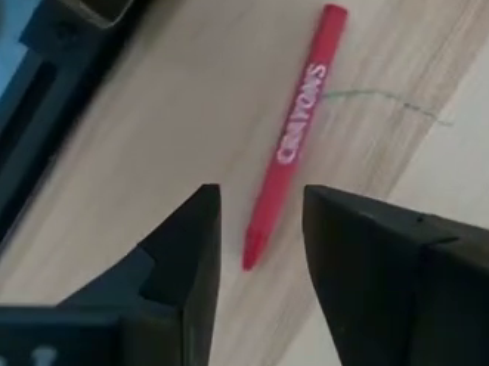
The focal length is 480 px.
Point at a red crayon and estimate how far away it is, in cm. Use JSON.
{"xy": [285, 158], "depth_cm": 15.2}
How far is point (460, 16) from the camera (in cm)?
15.1
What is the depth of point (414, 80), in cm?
15.2
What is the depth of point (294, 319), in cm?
15.5
